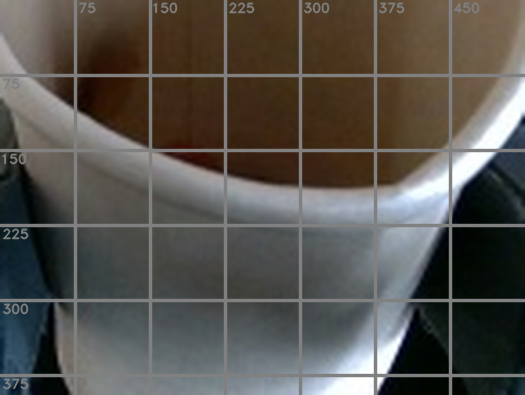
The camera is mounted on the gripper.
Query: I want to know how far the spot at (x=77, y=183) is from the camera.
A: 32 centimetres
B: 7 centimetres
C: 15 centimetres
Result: B: 7 centimetres
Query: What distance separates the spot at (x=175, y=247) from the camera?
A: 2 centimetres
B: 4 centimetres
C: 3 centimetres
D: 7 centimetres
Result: D: 7 centimetres
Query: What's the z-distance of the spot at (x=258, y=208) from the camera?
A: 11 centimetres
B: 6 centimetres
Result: B: 6 centimetres
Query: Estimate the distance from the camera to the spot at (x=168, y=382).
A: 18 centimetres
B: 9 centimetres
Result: B: 9 centimetres
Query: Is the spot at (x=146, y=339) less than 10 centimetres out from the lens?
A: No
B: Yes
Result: B: Yes
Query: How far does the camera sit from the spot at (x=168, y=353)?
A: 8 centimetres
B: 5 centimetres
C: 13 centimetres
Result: A: 8 centimetres
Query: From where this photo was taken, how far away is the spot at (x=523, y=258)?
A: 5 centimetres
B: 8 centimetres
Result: B: 8 centimetres
